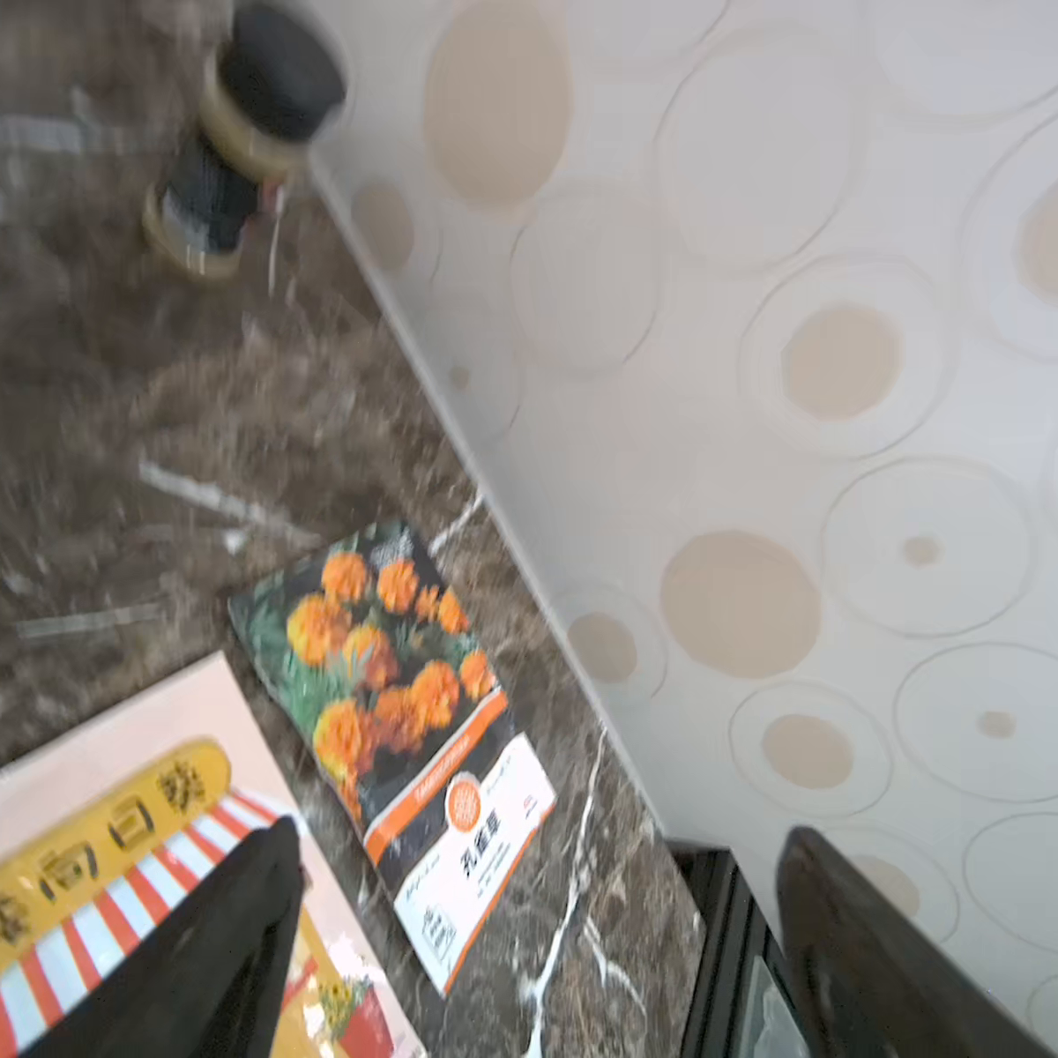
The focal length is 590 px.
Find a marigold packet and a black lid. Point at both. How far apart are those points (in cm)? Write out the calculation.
Marigold packet: at (353, 626), depth ≈ 27.6 cm
Black lid: at (282, 78), depth ≈ 20.4 cm
Offset in the image plane ≈ 18.8 cm
Depth offset = 27.6 − 20.4 = 7.2 cm
Distance = √(offset in the image plane² + depth offset²) = √(18.8² + 7.2²) = 20.1 cm
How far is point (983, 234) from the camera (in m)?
0.28
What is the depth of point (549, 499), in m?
0.44
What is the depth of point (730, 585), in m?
0.40
